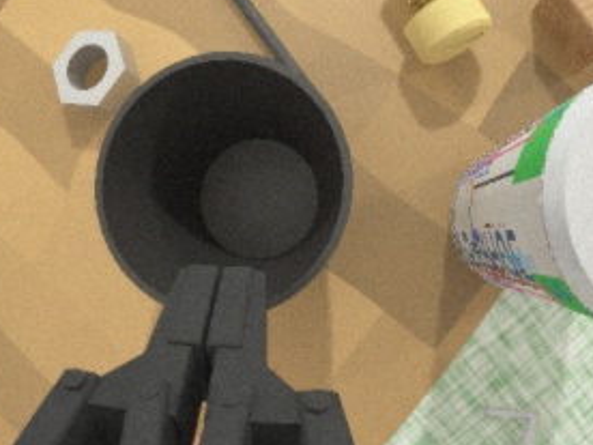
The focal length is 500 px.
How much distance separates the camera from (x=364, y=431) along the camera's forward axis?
22.3cm

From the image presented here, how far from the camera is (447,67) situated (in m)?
0.223

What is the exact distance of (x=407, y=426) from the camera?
222 millimetres

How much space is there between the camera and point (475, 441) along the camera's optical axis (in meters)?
0.217

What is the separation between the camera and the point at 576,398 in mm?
212

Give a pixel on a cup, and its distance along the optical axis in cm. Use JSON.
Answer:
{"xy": [224, 175], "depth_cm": 23.0}

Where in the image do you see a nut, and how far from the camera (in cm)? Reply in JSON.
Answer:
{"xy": [82, 63], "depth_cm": 23.6}

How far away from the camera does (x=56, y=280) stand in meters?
0.243

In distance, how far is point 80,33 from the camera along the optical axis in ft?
0.735

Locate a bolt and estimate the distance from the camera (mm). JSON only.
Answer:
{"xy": [439, 16], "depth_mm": 188}

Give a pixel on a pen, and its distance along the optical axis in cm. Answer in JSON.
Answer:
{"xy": [254, 16], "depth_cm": 22.7}

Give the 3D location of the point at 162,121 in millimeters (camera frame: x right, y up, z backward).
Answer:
(-51, 38, -179)

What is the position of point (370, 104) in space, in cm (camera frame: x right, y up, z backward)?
(3.5, 5.6, -22.7)

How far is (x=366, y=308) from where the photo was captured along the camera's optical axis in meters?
0.225
